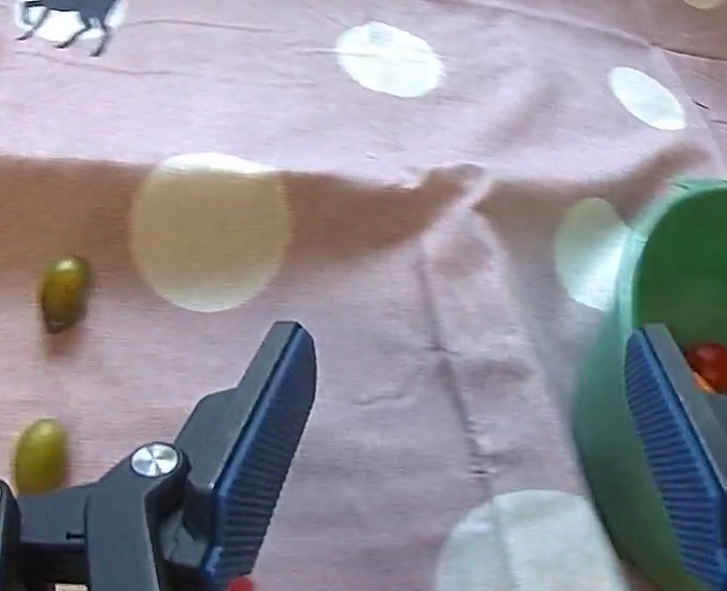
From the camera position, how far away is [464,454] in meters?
0.22

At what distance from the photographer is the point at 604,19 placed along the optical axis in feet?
1.49

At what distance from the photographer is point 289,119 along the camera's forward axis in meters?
0.31

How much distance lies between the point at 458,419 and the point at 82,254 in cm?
15.8

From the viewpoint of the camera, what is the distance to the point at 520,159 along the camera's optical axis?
1.108 ft

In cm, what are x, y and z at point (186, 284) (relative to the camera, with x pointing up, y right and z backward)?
(0.2, -7.1, -25.1)

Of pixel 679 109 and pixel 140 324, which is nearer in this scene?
pixel 140 324

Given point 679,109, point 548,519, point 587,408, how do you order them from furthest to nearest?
point 679,109 > point 587,408 > point 548,519

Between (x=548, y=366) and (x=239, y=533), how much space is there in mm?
175

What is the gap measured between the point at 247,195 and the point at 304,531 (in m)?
0.13

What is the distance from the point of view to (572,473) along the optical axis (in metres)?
0.21

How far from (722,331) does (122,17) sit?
0.36m

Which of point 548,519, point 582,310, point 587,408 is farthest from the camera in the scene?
point 582,310

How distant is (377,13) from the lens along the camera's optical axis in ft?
1.27

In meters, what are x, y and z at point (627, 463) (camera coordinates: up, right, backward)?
(-0.058, 0.083, -0.192)

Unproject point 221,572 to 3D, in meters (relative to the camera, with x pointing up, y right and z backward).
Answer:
(-0.037, -0.020, -0.077)

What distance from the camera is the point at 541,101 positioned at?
37.6cm

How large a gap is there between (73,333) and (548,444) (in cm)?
17.9

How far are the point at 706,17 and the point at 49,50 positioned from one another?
1.722ft

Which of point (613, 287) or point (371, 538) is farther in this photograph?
point (613, 287)

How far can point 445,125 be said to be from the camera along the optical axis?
342 mm

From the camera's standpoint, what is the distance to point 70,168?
235 millimetres

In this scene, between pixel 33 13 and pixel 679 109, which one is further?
pixel 679 109
